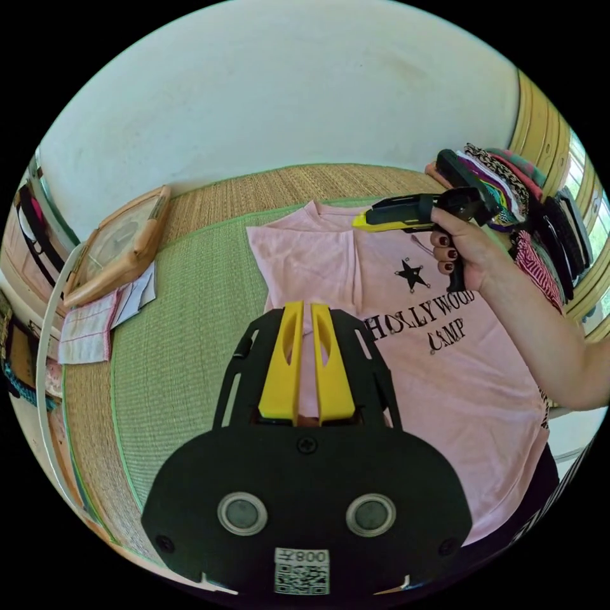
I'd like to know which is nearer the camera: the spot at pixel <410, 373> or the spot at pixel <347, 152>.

The spot at pixel <410, 373>.

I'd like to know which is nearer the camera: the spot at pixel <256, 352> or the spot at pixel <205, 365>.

The spot at pixel <256, 352>.

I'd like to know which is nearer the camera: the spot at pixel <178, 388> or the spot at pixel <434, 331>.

The spot at pixel <178, 388>.

